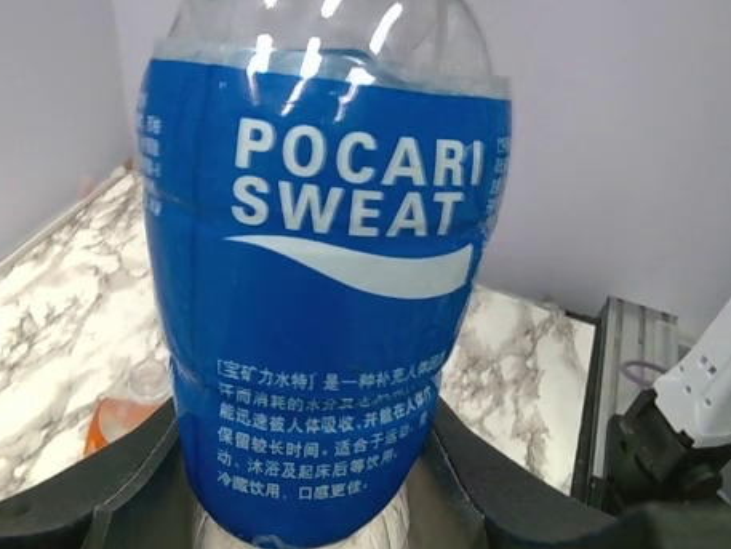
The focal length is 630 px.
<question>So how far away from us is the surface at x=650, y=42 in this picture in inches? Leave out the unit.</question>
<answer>26.4</answer>
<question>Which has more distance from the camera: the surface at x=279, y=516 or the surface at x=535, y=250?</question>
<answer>surface at x=535, y=250</answer>
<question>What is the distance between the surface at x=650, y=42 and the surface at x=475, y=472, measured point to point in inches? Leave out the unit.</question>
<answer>27.4</answer>
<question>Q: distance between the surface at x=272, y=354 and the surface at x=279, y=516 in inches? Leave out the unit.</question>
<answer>1.1</answer>
